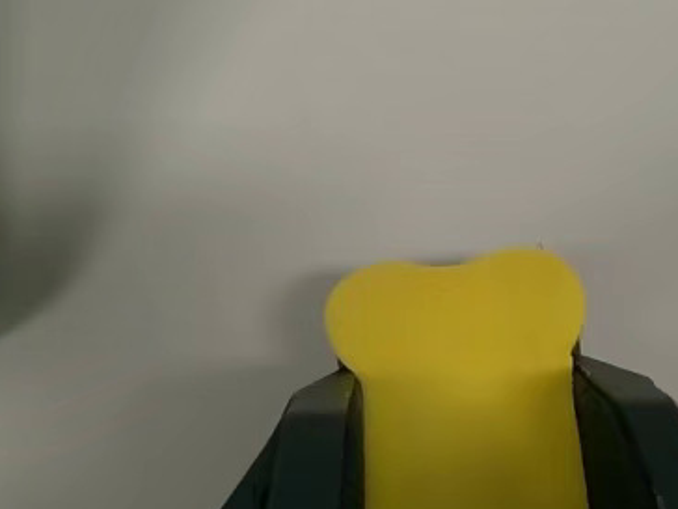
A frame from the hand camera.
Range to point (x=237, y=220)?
10.9 cm
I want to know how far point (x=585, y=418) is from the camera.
8.3 cm
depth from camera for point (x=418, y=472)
8.4 cm
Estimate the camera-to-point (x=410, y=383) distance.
9.0 cm
